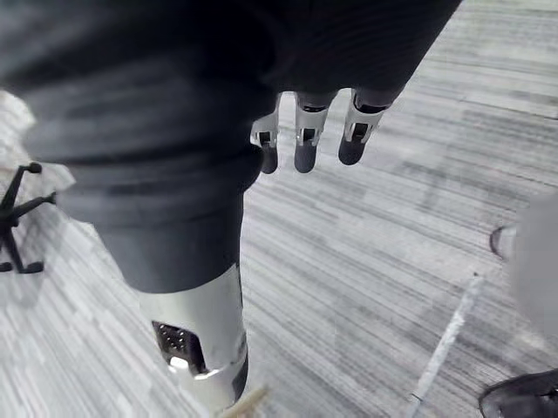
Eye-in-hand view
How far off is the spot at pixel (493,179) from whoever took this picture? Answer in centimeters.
Approximately 50.7 centimeters.
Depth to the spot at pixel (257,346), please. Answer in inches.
Approximately 26.3 inches.
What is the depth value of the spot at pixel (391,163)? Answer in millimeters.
Approximately 595 millimeters.
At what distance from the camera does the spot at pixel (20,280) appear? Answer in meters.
Approximately 1.300 meters.
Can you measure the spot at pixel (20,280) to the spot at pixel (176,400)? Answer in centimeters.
Approximately 113.4 centimeters.
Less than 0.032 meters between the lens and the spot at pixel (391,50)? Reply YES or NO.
NO.
